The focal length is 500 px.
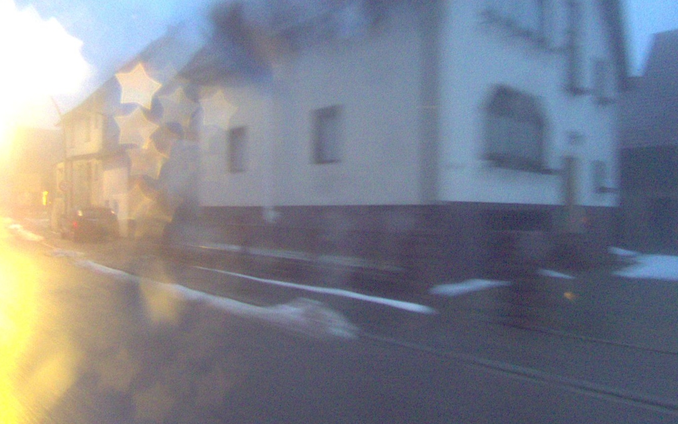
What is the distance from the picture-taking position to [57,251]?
61.9 feet

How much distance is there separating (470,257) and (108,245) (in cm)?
1651

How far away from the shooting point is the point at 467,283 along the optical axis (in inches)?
362

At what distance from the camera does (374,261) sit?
31.8ft

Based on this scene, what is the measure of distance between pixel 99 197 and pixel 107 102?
15.7 ft

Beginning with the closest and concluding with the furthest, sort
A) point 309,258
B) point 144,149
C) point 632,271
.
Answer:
point 309,258, point 632,271, point 144,149

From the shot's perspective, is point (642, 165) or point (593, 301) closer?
point (593, 301)

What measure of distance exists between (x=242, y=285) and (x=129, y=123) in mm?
20140

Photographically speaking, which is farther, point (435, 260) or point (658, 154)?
point (658, 154)

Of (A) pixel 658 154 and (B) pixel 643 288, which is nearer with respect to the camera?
(B) pixel 643 288

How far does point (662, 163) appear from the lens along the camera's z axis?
16847mm

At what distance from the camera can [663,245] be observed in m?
17.0

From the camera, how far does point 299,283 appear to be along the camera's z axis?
9.34 m

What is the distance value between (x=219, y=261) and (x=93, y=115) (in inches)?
776

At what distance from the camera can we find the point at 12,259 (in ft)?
52.9

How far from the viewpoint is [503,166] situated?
33.4 feet

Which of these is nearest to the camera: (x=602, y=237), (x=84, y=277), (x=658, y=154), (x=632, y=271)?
(x=632, y=271)

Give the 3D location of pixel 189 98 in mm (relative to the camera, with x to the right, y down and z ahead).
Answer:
(-611, -453, 2075)

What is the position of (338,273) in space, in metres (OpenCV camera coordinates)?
(0.00, 1.02, 8.53)

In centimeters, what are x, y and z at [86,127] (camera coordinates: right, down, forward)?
(-1407, -460, 2864)

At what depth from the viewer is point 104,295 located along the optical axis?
977cm

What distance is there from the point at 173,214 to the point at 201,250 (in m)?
7.20

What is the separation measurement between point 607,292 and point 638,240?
34.7ft
